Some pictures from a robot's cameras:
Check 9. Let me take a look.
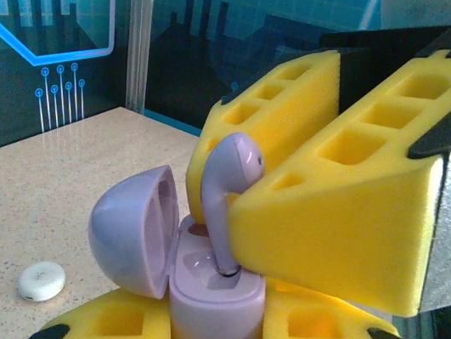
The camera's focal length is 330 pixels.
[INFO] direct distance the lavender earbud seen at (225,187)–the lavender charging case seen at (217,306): 0.9 in
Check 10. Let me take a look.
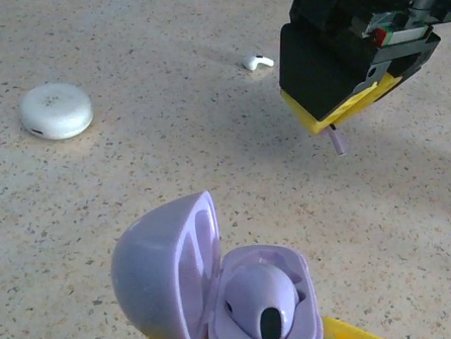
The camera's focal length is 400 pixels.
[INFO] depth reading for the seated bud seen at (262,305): 2.5 in
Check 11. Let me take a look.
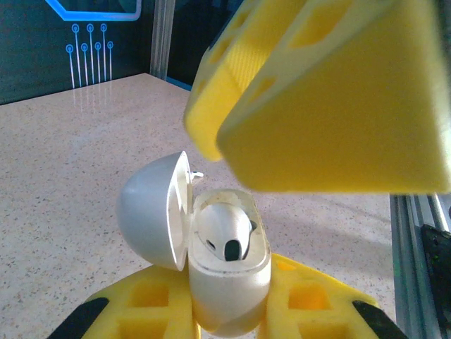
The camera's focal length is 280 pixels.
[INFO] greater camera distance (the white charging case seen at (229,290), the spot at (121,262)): the spot at (121,262)
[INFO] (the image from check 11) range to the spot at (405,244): 17.8 in
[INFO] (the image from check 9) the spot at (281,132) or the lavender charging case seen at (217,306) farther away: the spot at (281,132)
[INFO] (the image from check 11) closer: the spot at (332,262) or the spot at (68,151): the spot at (332,262)
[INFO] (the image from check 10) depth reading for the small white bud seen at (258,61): 14.9 in
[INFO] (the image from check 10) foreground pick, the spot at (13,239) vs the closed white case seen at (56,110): the spot at (13,239)
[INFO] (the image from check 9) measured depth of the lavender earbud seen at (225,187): 2.7 in
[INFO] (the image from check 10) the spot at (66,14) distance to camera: 16.1 in
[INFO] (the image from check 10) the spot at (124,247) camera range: 2.7 in
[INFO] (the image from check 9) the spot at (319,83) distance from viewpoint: 3.8 in
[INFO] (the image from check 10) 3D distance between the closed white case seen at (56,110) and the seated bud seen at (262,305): 10.5 in
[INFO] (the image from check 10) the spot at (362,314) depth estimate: 9.1 in
